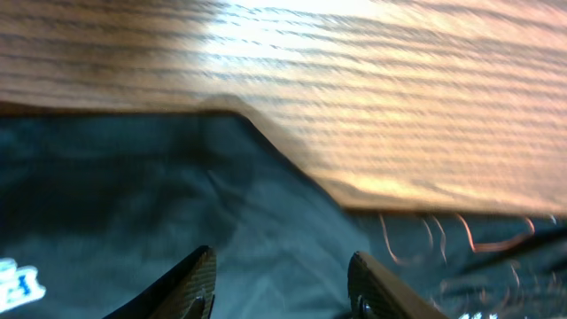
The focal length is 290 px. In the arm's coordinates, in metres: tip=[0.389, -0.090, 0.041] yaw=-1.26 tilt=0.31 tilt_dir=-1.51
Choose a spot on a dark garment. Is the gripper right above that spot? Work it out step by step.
Dark garment: at (130, 189)
Going straight down, the gripper lands at: (254, 188)
Offset right in the image ≈ -0.050 m
Offset up in the image ≈ 0.008 m
Image right, in the arm's axes = (cos(yaw), sin(yaw)) = (cos(-1.26), sin(-1.26)) = (0.306, -0.952)
Image up, in the arm's axes = (-sin(yaw), cos(yaw)) = (0.952, 0.306)
Move = offset right × image right + offset up × image up = -0.050 × (0.306, -0.952) + 0.008 × (0.952, 0.306) = (-0.008, 0.050) m
New position = tip + move = (0.389, -0.090) + (-0.008, 0.050) = (0.381, -0.040) m
Distance to move = √((-0.008)² + 0.050²) = 0.051 m
Lined up (within 0.02 m)? 0.051 ≥ 0.02, so no
